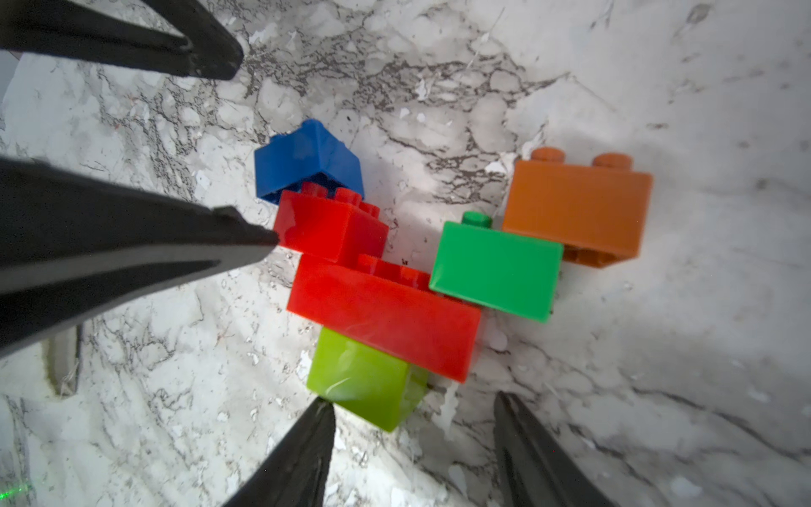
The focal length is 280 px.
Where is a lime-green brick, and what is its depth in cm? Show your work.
Pixel: (359, 377)
Opposite edges: (352, 412), (378, 350)
Size in pixels = √((378 − 352)² + (412 − 350)²) = 67 px
Actual size ≈ 2.1 cm
Distance = focal length × actual size / size in pixels = 280 × 2.1 / 67 = 8.8 cm
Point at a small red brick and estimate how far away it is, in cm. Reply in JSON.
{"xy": [328, 228], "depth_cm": 9.5}
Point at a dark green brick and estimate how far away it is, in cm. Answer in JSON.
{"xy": [495, 271], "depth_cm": 7.8}
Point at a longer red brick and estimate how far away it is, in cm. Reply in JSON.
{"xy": [385, 312], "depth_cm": 8.7}
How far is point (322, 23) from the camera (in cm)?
15.4
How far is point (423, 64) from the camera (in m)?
0.13
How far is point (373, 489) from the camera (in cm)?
11.1
